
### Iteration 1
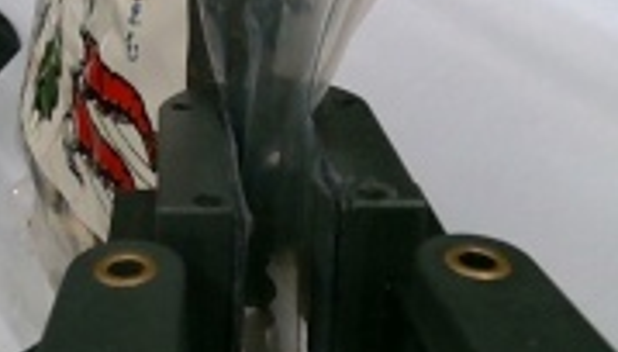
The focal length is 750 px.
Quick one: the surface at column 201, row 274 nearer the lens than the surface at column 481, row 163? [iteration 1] yes

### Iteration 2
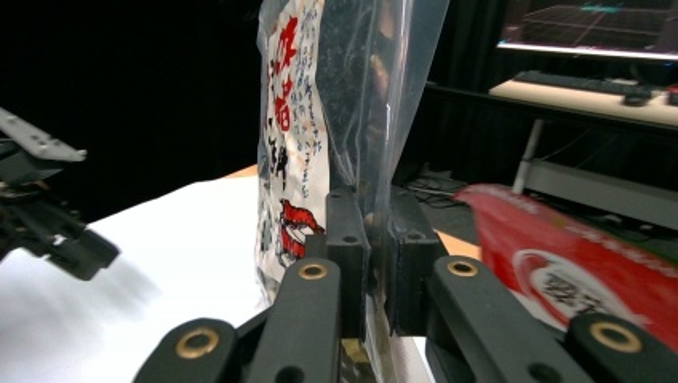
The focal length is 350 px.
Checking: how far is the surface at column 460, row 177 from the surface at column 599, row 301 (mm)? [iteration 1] 61 mm

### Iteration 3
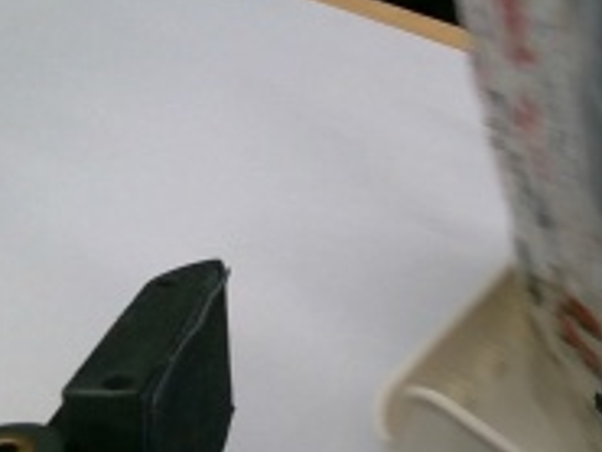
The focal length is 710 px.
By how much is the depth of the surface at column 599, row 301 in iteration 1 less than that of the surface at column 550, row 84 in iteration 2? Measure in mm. 1121 mm
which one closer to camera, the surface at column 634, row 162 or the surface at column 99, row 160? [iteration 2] the surface at column 99, row 160
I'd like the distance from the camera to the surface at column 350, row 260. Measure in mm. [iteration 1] 80 mm
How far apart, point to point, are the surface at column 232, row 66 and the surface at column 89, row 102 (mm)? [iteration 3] 102 mm
